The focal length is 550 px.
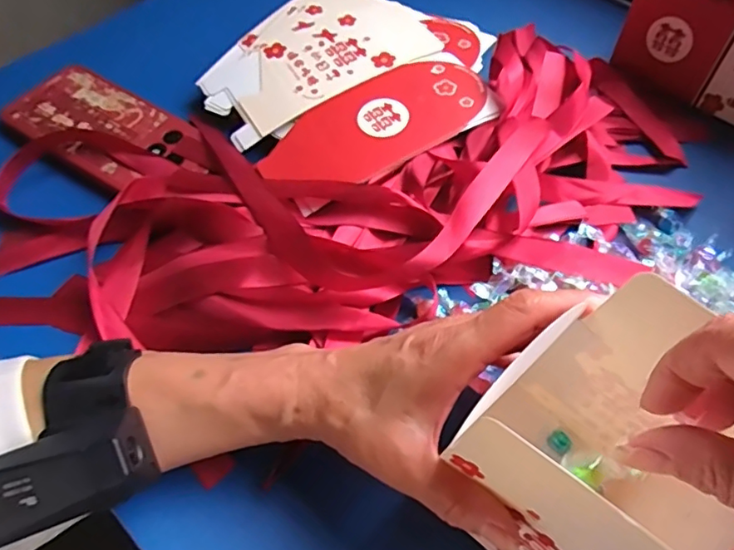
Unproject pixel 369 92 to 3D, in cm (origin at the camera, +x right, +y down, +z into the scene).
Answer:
(0.2, -13.4, 40.5)

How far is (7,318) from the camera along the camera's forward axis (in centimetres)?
33.6

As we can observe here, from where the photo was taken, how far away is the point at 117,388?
0.813 feet

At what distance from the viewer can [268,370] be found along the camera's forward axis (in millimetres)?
252

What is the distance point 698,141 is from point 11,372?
1.583 ft

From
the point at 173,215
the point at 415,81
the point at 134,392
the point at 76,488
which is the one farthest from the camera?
the point at 415,81

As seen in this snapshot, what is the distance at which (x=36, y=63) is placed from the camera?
17.12 inches

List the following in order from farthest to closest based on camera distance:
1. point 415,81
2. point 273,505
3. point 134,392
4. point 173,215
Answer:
point 415,81 > point 173,215 > point 273,505 > point 134,392

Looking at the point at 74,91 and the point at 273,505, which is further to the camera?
the point at 74,91

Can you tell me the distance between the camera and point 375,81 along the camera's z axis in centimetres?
41.1

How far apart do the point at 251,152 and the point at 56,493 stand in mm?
260

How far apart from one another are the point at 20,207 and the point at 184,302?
0.170m

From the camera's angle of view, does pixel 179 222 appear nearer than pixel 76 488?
No

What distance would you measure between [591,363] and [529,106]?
0.764ft

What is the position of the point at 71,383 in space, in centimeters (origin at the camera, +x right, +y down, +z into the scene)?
(-13.1, 4.8, 24.8)

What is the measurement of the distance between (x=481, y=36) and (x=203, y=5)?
256 mm

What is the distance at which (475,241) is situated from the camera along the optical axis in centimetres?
34.8

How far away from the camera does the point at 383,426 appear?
0.225 meters

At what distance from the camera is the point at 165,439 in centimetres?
24.9

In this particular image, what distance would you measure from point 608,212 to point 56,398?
34.9 cm

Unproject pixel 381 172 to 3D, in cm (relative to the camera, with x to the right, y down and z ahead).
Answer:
(1.0, -6.9, 37.2)

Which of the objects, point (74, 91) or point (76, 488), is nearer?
point (76, 488)

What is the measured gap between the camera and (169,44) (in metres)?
0.501
